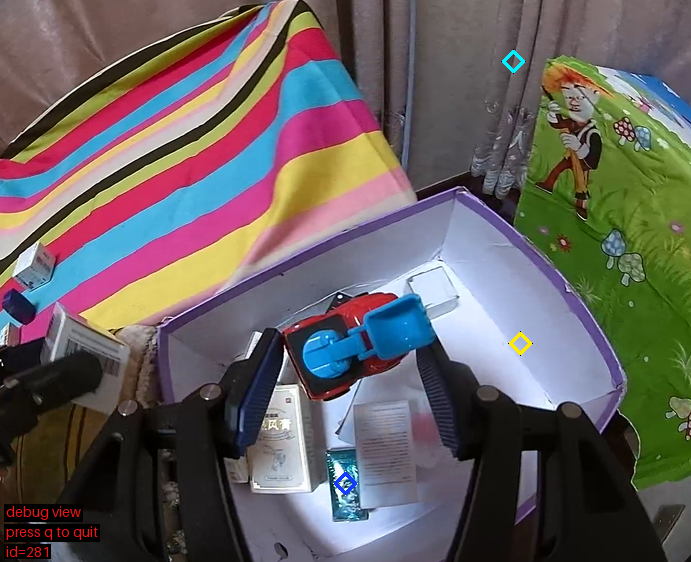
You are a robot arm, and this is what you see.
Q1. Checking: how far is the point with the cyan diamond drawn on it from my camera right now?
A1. About 56.0 cm.

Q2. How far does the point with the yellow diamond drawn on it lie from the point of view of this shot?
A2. About 26.8 cm.

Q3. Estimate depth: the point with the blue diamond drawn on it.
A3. About 20.8 cm.

